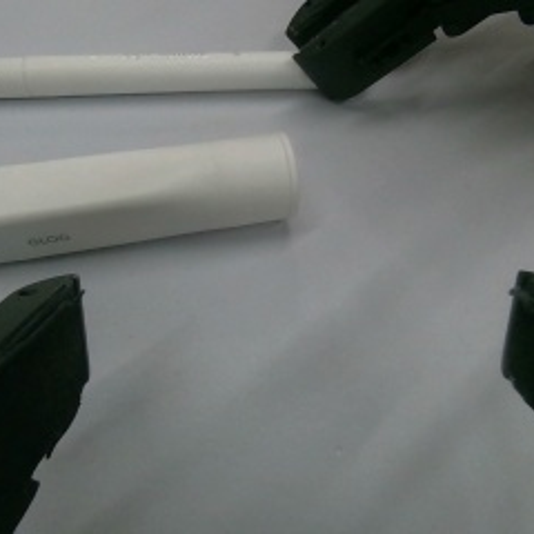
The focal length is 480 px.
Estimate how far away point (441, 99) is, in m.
0.177
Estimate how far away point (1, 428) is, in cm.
6.5
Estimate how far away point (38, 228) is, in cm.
11.8
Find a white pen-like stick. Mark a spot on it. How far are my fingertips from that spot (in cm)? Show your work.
Where the fingertips would meet: pixel (289, 294), depth ≈ 11.2 cm
White pen-like stick: pixel (38, 76), depth ≈ 15.4 cm
Forward = object depth - fingertip depth = 15.4 - 11.2 = 4.2 cm
Right of the fingertips ≈ -7.7 cm
Down from the fingertips ≈ -6.8 cm
Straight-line distance = √(forward² + right² + down²) = √(4.2² + (-7.7)² + (-6.8)²) = 11.1 cm
